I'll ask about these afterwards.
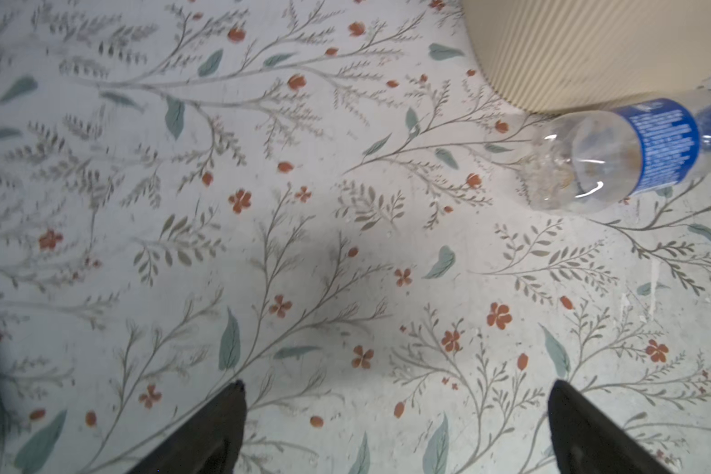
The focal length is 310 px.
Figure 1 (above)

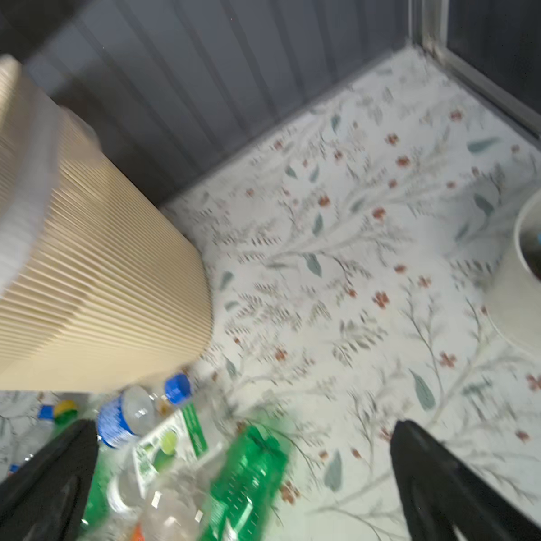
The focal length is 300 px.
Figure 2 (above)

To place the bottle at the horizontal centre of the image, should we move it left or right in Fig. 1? left
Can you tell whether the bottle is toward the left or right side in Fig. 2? left
